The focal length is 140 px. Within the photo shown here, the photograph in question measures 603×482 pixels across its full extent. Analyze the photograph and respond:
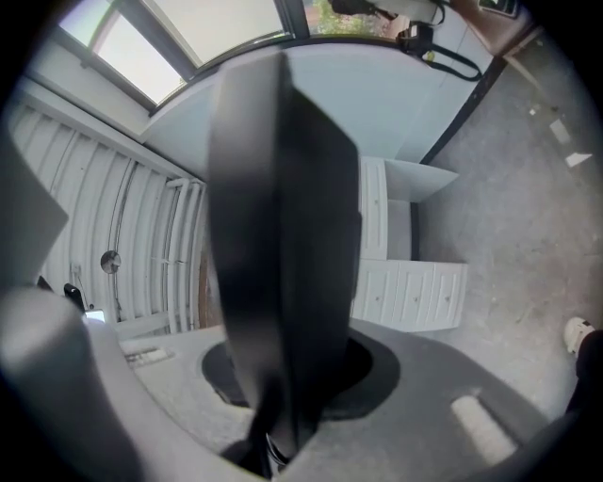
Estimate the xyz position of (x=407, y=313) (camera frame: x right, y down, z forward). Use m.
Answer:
(0.557, 0.380, 0.623)

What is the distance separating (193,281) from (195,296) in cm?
21.8

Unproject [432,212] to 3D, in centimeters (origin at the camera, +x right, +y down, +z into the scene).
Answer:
(113.6, -26.8, 98.9)

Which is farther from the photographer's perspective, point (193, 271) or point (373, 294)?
point (193, 271)

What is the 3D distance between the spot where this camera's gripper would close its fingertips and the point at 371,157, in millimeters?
917

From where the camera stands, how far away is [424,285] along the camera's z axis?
2.031 ft

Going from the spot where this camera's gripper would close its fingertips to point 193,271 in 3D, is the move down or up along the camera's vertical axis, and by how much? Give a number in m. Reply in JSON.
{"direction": "down", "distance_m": 0.319}

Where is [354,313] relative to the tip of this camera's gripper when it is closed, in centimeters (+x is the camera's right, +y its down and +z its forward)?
(27.1, 31.3, 56.8)

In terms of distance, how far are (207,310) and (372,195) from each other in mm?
2214

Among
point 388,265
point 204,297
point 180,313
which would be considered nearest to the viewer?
point 388,265

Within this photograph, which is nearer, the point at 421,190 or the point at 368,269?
the point at 368,269

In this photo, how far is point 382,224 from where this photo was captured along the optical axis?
686 millimetres

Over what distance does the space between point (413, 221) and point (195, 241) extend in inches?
98.52

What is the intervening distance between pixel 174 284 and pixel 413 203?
278.4cm

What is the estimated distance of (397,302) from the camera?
0.64m

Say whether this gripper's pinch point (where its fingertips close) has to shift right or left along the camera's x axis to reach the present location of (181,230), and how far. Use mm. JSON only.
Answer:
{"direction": "left", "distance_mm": 1456}

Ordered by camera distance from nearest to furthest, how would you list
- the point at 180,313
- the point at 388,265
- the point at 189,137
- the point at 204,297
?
the point at 388,265, the point at 189,137, the point at 180,313, the point at 204,297

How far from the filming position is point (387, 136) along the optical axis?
2.804ft

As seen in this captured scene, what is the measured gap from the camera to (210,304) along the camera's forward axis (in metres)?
1.59

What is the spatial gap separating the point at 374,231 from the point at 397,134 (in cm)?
84.2

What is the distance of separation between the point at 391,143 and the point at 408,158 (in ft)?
0.89

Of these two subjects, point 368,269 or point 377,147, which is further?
point 377,147

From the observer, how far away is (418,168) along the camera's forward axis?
2.356 ft

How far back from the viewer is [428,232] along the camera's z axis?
41.76 inches

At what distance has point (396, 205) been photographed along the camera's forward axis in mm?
1256

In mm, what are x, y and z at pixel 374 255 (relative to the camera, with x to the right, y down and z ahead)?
(360, 66, 682)

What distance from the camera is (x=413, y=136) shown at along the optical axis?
778 mm
